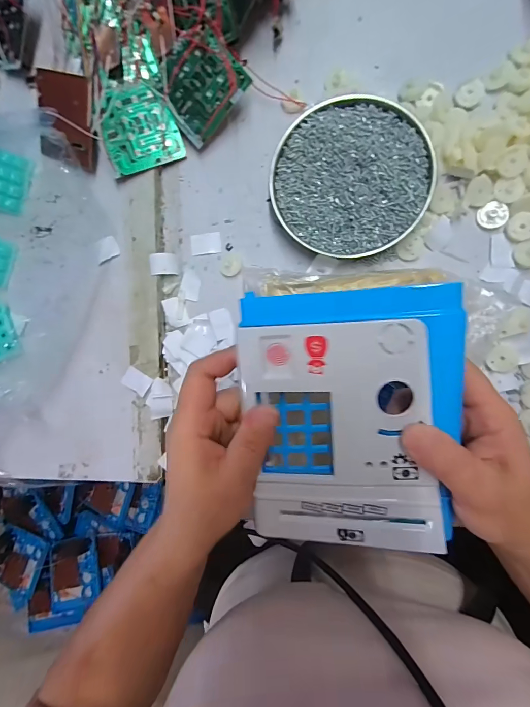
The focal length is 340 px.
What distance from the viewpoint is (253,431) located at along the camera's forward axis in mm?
201

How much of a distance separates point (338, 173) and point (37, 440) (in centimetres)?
38.9

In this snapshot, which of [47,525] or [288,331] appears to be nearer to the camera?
[288,331]

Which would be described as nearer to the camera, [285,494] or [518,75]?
[285,494]

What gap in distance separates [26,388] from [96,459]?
0.103 m

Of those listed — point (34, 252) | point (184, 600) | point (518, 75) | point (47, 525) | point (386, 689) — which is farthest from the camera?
point (47, 525)

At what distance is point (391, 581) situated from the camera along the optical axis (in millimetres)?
317

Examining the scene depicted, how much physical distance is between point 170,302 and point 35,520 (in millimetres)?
934

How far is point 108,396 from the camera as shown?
34.0cm

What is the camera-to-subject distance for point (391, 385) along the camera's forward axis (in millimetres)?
195

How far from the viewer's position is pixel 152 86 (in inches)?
12.47

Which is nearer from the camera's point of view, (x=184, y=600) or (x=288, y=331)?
(x=288, y=331)

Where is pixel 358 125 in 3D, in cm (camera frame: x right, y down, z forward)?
(8.0, -19.6, 29.3)

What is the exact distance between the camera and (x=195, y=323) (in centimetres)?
33.1

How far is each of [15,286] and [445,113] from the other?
44.2 centimetres

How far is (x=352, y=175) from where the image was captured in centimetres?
29.5

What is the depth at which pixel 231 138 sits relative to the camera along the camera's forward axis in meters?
0.334

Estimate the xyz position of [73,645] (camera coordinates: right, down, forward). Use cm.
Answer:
(-15.2, 23.1, 26.9)

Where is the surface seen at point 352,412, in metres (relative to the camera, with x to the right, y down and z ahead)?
(0.051, 0.034, 0.200)

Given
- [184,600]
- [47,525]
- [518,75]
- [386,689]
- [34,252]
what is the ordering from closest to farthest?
1. [386,689]
2. [184,600]
3. [518,75]
4. [34,252]
5. [47,525]

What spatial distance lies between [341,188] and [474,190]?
4.52 inches

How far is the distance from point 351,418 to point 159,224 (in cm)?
26.4

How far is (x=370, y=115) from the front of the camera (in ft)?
0.964
